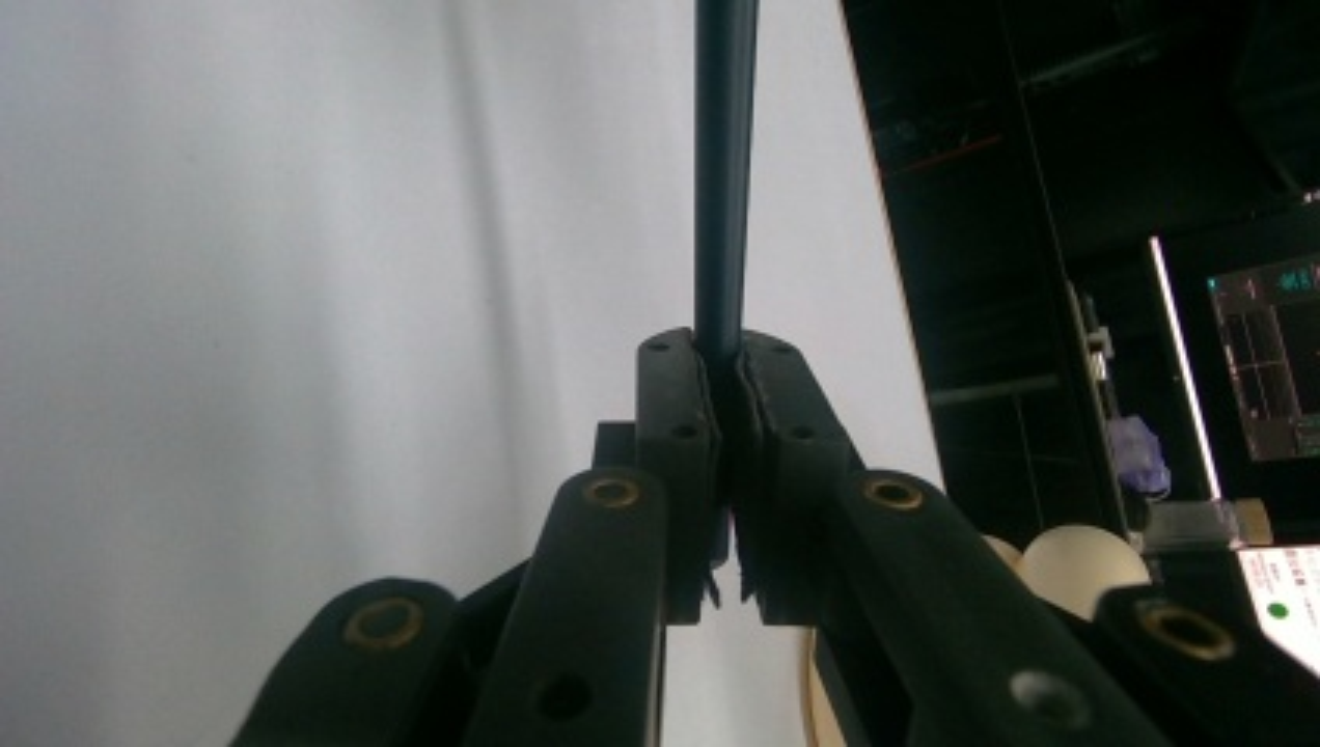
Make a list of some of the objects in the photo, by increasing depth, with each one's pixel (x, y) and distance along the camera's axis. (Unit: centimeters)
1. white round object: [1072, 568]; 19.1 cm
2. computer monitor: [1243, 297]; 130.6 cm

